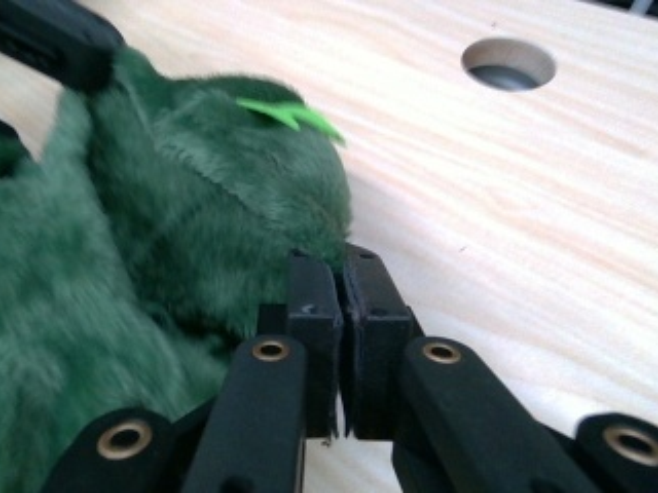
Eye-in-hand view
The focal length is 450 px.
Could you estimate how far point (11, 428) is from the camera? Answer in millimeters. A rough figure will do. 86 mm
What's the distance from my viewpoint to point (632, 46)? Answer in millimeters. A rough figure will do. 270 mm
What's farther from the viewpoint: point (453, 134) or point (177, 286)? Point (453, 134)
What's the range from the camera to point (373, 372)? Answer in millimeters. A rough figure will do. 76 mm
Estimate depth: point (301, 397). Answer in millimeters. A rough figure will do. 60 mm
